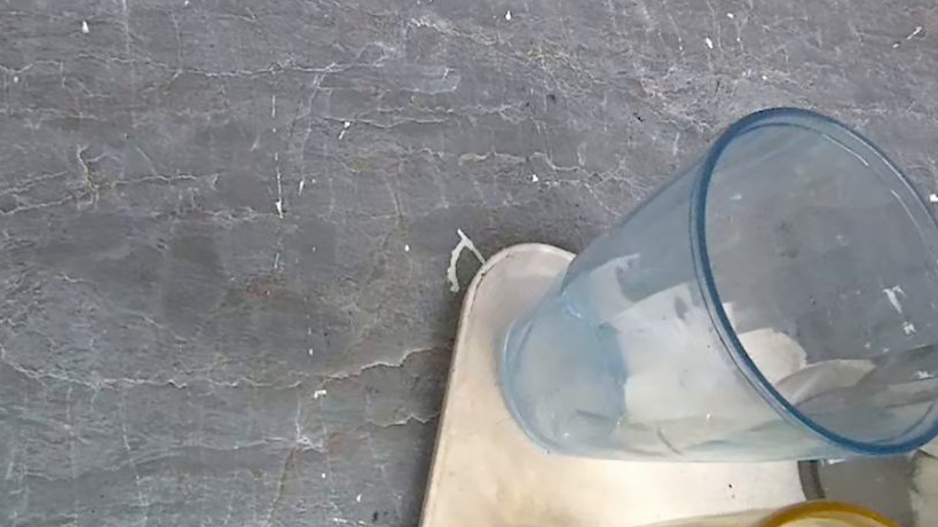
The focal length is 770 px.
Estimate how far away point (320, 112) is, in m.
0.321
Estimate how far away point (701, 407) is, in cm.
19.3
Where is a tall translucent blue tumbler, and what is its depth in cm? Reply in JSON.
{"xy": [684, 375], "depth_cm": 19.1}
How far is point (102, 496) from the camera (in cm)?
24.9
